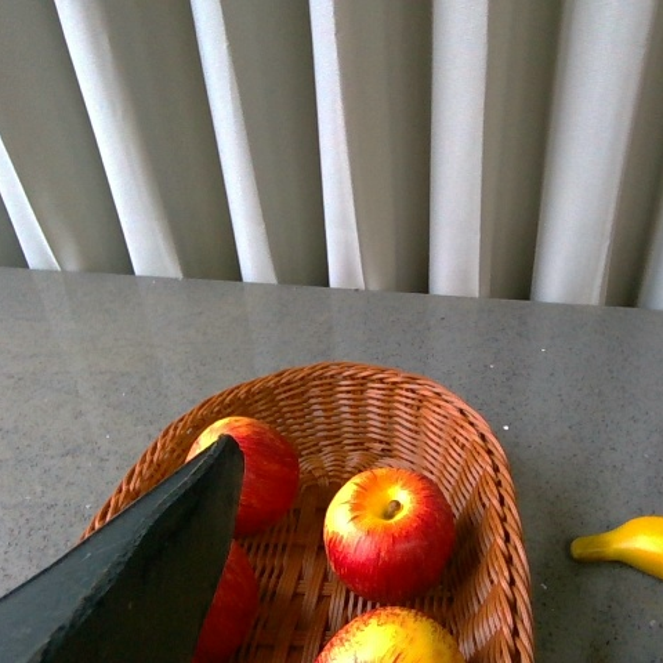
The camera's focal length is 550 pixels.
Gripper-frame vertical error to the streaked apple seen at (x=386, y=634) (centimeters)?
15.2 centimeters down
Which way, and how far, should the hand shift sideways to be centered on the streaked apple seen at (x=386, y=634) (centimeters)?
1.9 centimeters to the left
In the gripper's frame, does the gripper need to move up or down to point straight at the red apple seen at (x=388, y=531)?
down
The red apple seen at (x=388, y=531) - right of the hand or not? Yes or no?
no
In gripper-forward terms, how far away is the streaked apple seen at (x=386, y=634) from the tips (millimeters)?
60 millimeters
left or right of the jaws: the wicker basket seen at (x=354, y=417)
left
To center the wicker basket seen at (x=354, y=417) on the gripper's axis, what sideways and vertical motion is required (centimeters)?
5.3 centimeters to the left, 20.1 centimeters down
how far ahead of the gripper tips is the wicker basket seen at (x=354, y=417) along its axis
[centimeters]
26.8 centimeters
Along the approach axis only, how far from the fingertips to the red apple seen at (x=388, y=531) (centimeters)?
12.0 centimeters
